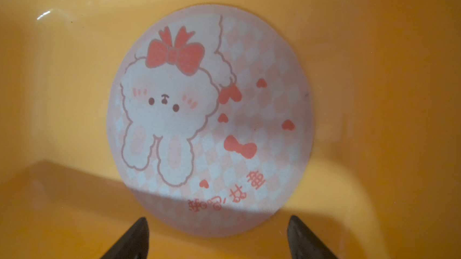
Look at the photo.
Q: State the lateral offset of the white-bunny coaster at (210, 118) with respect to the gripper tips. Report lengths in mm. Roughly is fine.
A: For the white-bunny coaster at (210, 118): 10 mm to the left.
Q: In gripper-forward terms, how far away is the white-bunny coaster at (210, 118) from the tips in mm? Roughly is fine.
A: 68 mm forward.
Q: What's the vertical misalignment between the gripper heading and the white-bunny coaster at (210, 118), seen in the wrist cam in mm? Roughly is fine.
A: Estimate: 27 mm up.
